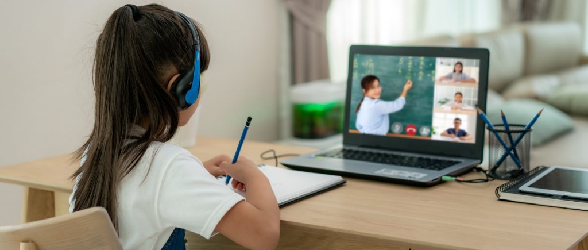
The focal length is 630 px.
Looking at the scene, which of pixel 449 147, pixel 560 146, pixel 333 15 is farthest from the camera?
pixel 333 15

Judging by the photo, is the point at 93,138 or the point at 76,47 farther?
the point at 76,47

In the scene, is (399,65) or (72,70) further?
(72,70)

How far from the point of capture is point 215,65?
269 cm

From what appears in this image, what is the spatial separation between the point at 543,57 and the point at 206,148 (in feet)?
10.4

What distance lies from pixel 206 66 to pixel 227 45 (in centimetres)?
161

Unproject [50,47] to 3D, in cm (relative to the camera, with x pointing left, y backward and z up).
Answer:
(76, -197, 24)

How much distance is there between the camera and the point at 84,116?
212 cm

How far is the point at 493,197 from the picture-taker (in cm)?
123

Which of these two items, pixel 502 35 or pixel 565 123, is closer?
pixel 565 123

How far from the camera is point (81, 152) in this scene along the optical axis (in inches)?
46.1

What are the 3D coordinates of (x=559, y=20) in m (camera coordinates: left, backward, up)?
(-2.01, -4.80, 0.79)

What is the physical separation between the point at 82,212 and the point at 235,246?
1.37 feet

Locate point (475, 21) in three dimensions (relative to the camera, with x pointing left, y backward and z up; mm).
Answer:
(-1270, -4434, 722)

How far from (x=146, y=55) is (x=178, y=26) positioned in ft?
0.25

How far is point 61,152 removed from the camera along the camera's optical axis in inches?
81.0

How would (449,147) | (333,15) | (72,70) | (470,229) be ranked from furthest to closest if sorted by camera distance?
1. (333,15)
2. (72,70)
3. (449,147)
4. (470,229)

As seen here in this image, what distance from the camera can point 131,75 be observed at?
3.42 ft

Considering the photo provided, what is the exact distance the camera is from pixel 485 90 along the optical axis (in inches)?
57.4

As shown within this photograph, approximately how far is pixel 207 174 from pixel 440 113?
0.70 meters

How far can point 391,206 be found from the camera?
1174mm

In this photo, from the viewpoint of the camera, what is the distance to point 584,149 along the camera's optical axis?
2746 mm

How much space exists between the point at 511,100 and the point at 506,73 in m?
0.41
